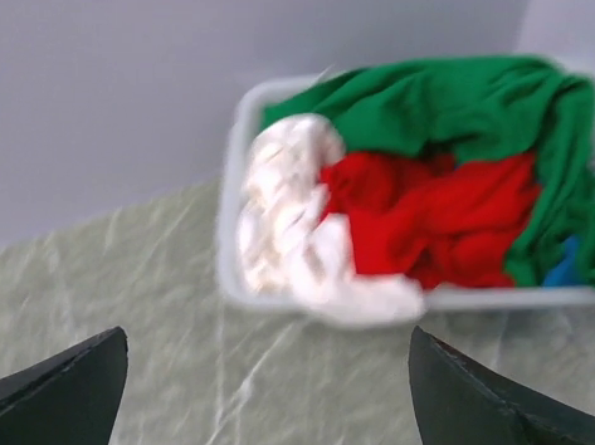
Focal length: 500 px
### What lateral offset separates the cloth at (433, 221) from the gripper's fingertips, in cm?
12.8 to the right

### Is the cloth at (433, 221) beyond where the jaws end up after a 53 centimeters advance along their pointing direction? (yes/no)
no

